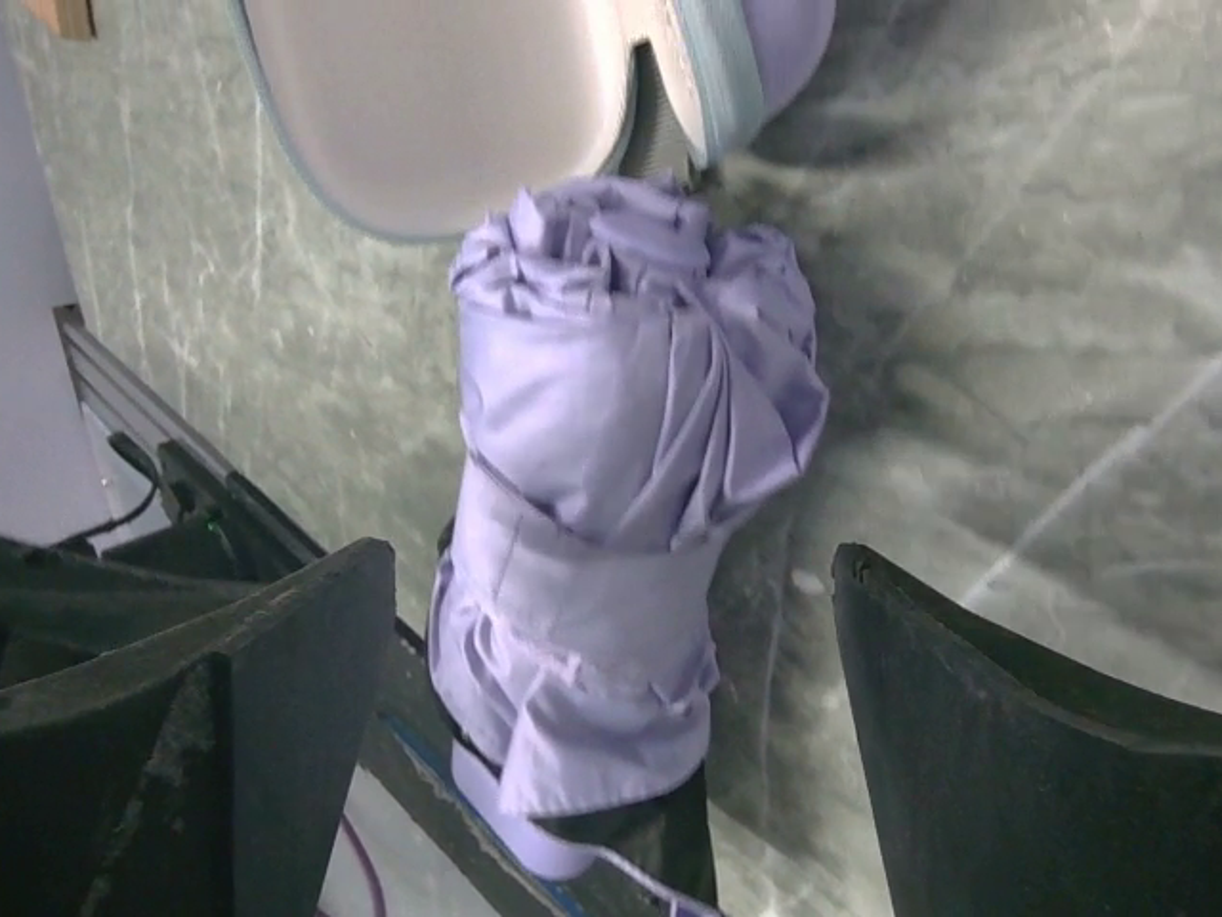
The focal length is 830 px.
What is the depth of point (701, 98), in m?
0.12
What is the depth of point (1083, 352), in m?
0.13
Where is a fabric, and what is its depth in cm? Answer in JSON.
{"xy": [642, 390], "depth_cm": 13.6}
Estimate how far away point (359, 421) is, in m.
0.33
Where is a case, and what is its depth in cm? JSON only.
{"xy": [445, 104], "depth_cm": 17.6}
